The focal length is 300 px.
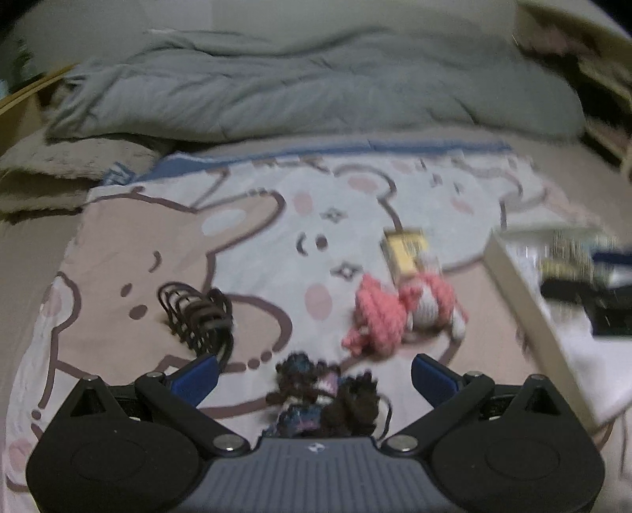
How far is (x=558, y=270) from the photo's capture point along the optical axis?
283mm

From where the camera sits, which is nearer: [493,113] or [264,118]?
[264,118]

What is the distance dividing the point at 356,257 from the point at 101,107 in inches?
22.79

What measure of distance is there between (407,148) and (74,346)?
66.9 centimetres

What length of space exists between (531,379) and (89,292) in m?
0.44

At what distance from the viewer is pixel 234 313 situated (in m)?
0.30

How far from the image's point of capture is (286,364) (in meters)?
0.23

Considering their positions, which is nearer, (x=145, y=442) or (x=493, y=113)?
(x=145, y=442)

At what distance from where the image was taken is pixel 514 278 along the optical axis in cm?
28.7

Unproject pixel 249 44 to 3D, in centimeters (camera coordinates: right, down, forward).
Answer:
(-20.4, -74.4, 65.1)

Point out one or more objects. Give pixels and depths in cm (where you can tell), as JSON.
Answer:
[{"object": "yellow packet", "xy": [407, 253], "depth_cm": 31.9}, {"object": "white tray", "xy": [514, 276], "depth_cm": 28.5}, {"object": "cartoon-print blanket", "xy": [253, 221], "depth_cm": 38.8}, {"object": "folded beige blanket", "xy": [59, 174]}]

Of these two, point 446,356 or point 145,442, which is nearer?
point 145,442

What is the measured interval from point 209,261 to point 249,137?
38.6 centimetres

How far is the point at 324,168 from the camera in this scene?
46.2 cm

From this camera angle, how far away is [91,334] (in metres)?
0.27

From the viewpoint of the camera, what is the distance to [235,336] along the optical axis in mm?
285

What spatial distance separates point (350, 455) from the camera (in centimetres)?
5.7

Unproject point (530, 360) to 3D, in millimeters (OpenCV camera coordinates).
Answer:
(234, 79, 253)
